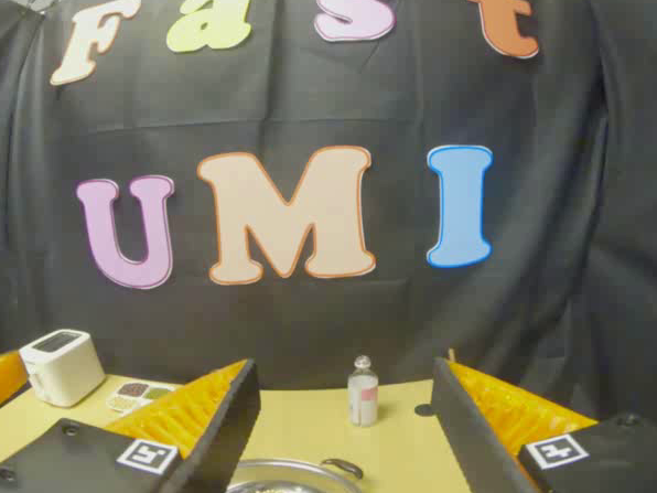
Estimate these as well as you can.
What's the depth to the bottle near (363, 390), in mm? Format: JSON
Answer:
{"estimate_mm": 656}
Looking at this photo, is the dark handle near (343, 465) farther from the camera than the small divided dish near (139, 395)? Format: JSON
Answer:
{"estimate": false}
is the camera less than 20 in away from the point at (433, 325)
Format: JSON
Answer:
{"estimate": false}
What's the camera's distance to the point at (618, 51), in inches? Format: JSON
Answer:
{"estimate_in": 21.9}
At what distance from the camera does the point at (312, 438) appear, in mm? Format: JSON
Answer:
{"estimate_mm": 642}
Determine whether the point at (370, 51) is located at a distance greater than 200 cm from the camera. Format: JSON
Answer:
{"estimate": false}
